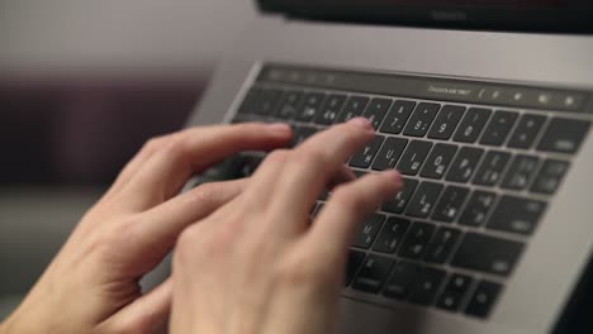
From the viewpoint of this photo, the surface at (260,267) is 81.1 cm away.
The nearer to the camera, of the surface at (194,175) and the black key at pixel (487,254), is the black key at pixel (487,254).
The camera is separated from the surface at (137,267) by 93.5 cm.
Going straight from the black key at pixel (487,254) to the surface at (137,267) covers 23.8 cm.
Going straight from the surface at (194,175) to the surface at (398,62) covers 16.7 cm.
